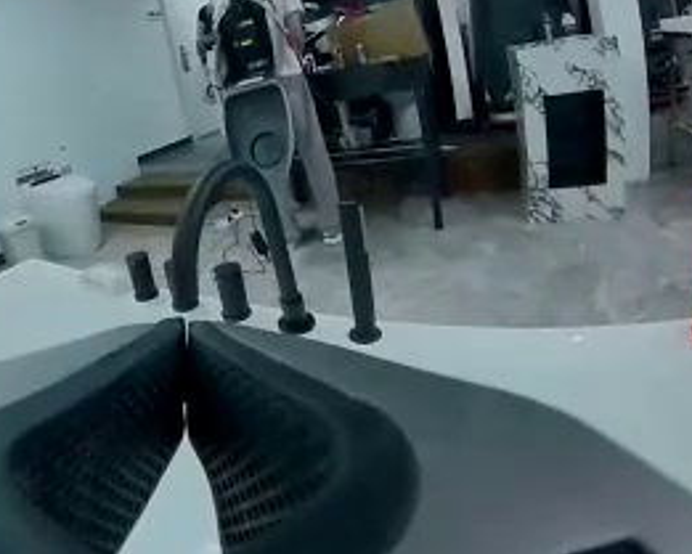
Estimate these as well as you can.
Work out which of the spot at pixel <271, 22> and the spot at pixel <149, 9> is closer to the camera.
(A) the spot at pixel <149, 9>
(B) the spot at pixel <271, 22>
(B)
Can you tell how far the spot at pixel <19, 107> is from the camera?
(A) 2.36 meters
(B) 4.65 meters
(A)
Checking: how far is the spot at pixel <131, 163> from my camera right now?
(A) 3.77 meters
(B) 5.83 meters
(A)
